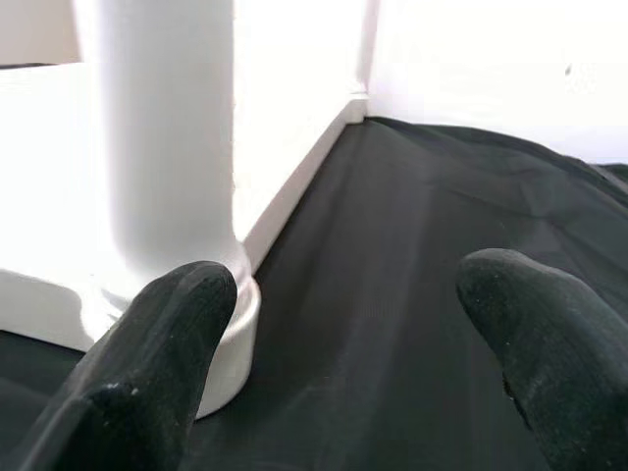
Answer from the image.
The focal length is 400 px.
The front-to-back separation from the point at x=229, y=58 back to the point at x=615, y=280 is 14 centimetres.
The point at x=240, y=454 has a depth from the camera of 14 centimetres.
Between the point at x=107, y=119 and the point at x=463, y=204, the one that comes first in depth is the point at x=107, y=119.
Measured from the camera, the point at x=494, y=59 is 50 centimetres away.
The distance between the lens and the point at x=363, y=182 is 35 centimetres.
